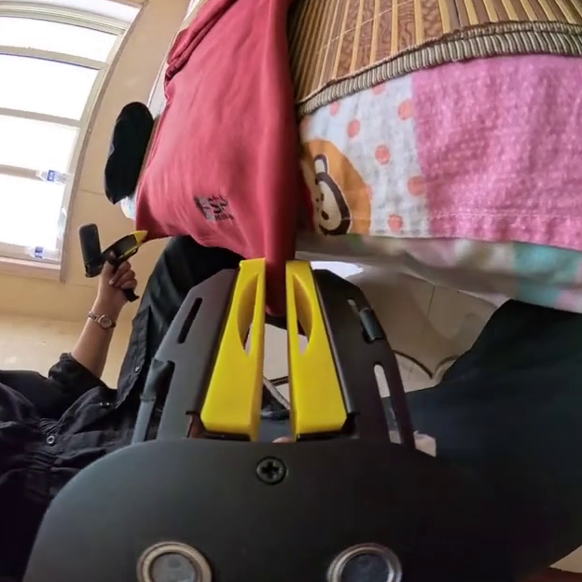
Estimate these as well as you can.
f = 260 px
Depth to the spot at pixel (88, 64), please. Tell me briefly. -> Approximately 1055 millimeters.
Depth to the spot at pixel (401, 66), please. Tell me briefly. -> Approximately 87 millimeters.
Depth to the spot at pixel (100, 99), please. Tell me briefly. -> Approximately 1111 millimeters.
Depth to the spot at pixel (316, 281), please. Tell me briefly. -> Approximately 106 millimeters.
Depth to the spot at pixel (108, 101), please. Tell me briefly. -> Approximately 1152 millimeters.
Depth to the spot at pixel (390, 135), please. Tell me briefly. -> Approximately 104 millimeters.
